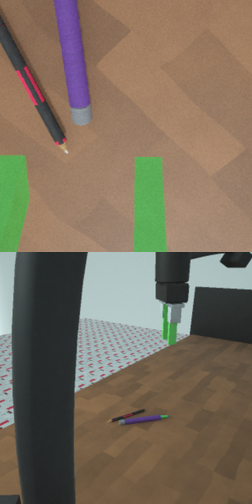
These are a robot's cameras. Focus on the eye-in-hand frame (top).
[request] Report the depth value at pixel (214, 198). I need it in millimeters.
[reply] ~432 millimeters
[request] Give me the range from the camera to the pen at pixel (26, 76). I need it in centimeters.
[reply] ~37.9 centimeters
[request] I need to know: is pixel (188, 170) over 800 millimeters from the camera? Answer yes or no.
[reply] No
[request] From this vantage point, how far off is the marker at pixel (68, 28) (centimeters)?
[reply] ~35.6 centimeters
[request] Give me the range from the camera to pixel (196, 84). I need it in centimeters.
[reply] ~38.7 centimeters
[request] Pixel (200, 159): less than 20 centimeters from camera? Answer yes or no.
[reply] No
